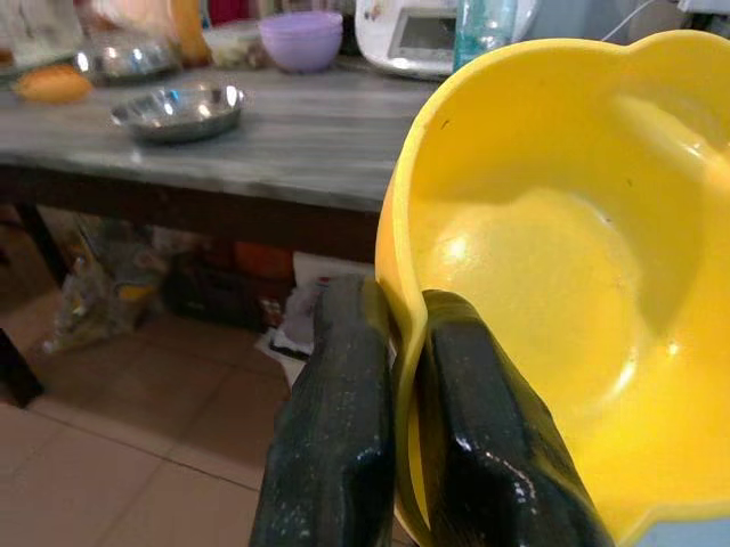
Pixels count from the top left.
Seen from the camera, the spot at x=155, y=145 lies at a depth of 0.523 metres.
Relative to the camera, the spot at x=641, y=305 sits at a depth of 0.152 metres.
Relative to the camera, the spot at x=595, y=76 sits at a depth of 0.130 metres.
The distance between the lens and the spot at x=202, y=189 is 0.469 metres.
